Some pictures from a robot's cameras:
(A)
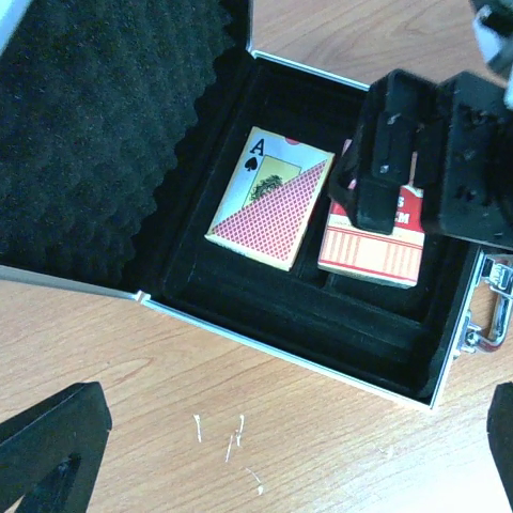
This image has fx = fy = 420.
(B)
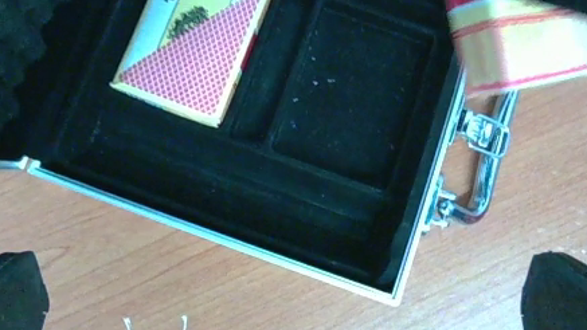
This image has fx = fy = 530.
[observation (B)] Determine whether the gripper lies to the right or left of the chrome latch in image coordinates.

left

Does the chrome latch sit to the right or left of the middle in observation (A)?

right

